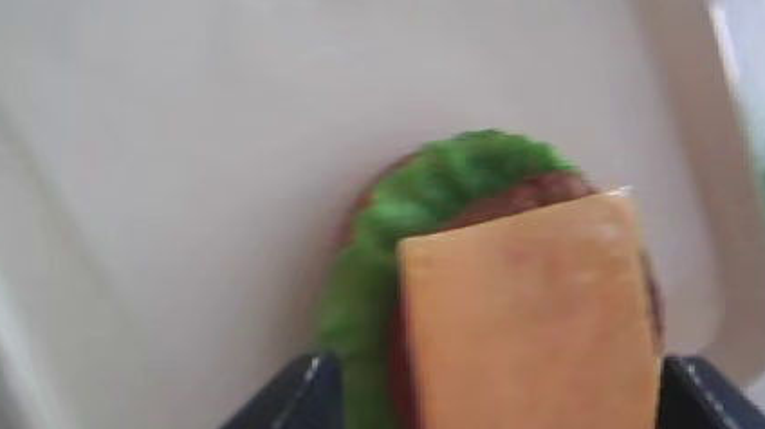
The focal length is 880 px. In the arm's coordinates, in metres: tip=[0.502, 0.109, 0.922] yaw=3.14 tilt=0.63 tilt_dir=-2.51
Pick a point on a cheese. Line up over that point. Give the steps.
Cheese: at (531, 355)
Spot straight below the gripper: (228, 281)
Offset right in the image ≈ 0.056 m
Offset up in the image ≈ -0.015 m
Image right, in the arm's axes = (cos(yaw), sin(yaw)) = (cos(3.14), sin(3.14)) = (-1.000, 0.002)
Image up, in the arm's axes = (-sin(yaw), cos(yaw)) = (-0.002, -1.000)
Move = offset right * image right + offset up * image up = 0.056 * (-1.000, 0.002) + (-0.015) * (-0.002, -1.000) = (-0.056, 0.015) m
Target = tip + move = (0.502, 0.109) + (-0.056, 0.015) = (0.446, 0.124) m
Length of the move = sqrt((-0.056)^2 + 0.015^2) = 0.058 m
Already lined up (within 0.02 m)? 0.058 >= 0.02, so no
